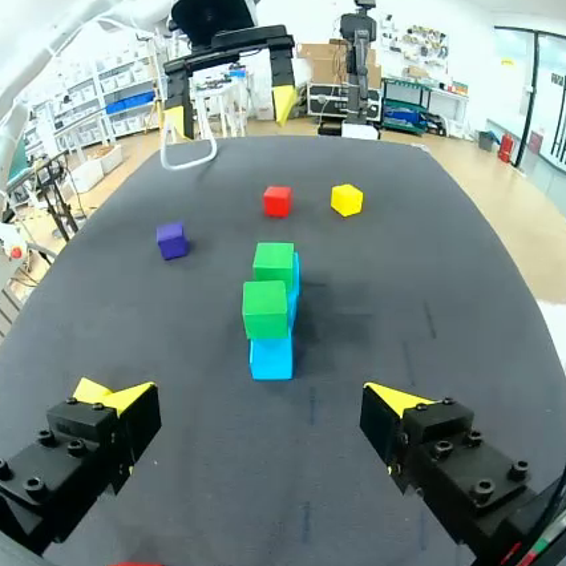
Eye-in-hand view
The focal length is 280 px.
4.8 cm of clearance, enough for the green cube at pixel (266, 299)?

Yes

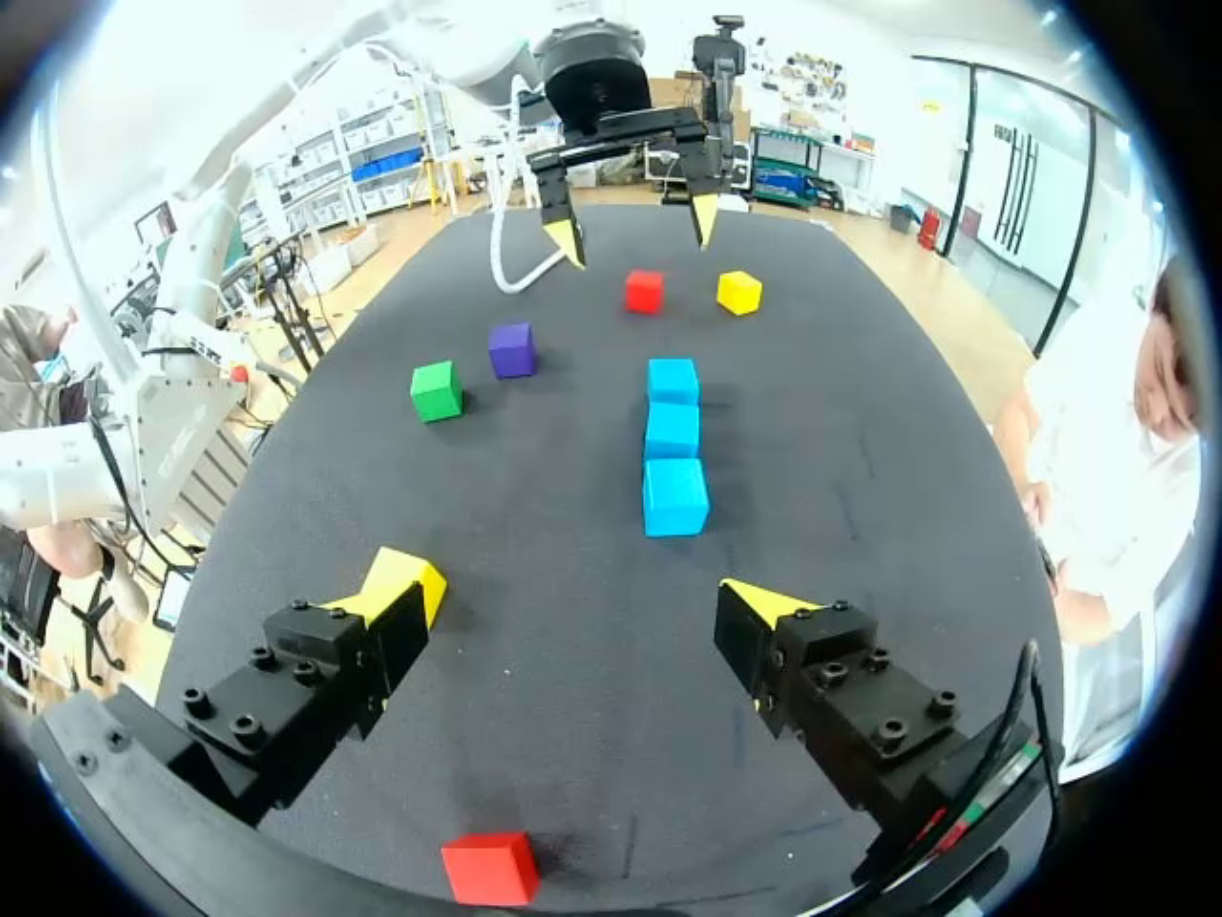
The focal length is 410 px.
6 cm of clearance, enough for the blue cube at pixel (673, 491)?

Yes

